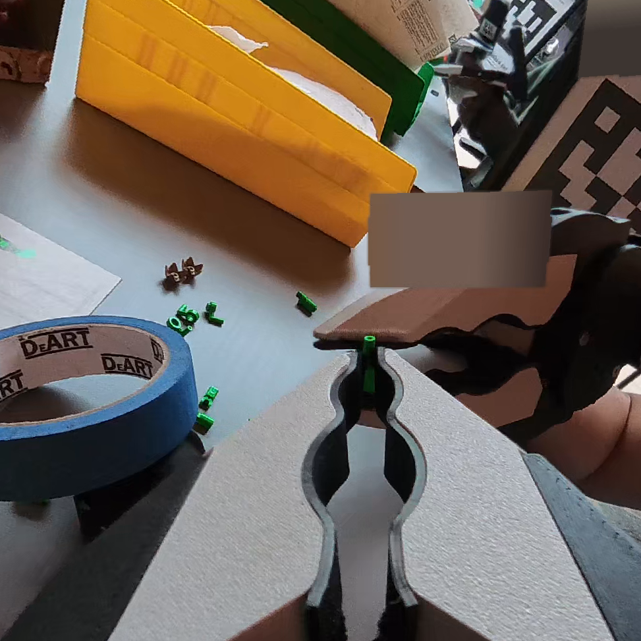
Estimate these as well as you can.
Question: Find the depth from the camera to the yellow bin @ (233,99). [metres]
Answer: Estimated at 0.470 metres.

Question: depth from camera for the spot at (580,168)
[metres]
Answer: About 0.605 metres from the camera.

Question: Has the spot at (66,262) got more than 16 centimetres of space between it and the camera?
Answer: yes

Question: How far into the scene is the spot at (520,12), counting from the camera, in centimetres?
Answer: I'd estimate 171.5 centimetres.

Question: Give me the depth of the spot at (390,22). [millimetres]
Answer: It's roughly 760 millimetres from the lens.

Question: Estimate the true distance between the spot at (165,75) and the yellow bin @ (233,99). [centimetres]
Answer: That's roughly 5.2 centimetres.

